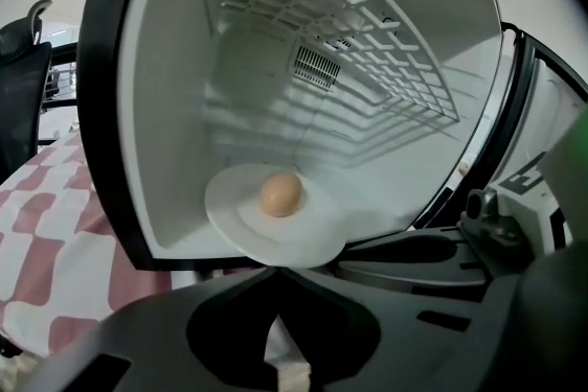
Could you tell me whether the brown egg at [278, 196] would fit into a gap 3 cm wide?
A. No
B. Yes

A

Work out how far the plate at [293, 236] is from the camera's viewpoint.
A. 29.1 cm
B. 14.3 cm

B

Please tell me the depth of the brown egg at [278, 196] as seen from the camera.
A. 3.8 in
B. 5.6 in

B

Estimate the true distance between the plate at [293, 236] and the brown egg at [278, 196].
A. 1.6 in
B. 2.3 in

A

